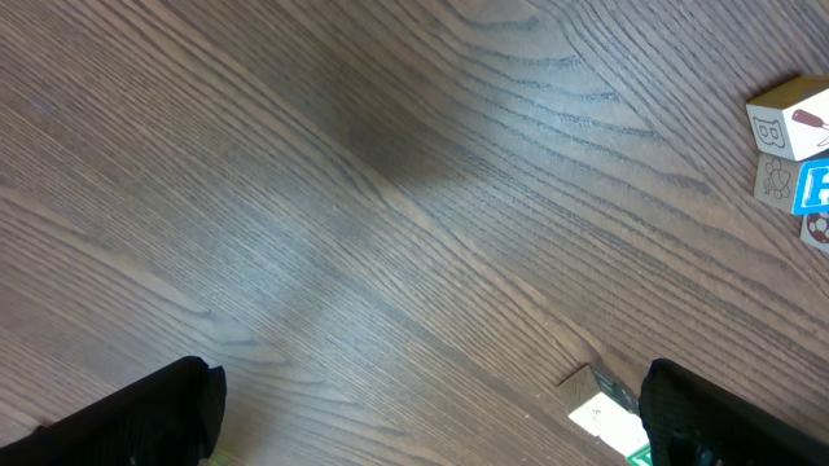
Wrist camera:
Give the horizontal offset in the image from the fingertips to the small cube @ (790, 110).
right: 7.3 inches
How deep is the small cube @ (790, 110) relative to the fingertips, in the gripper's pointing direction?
5.6 inches
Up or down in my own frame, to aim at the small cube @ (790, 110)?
up
